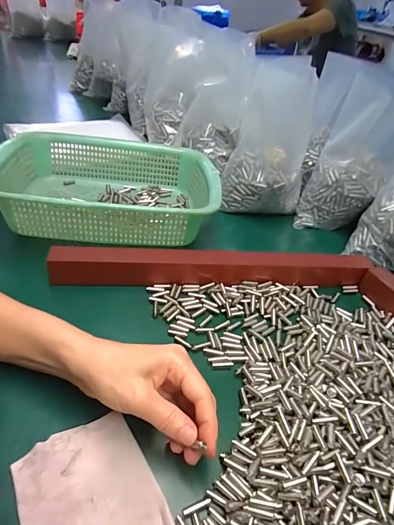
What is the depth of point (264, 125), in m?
0.473
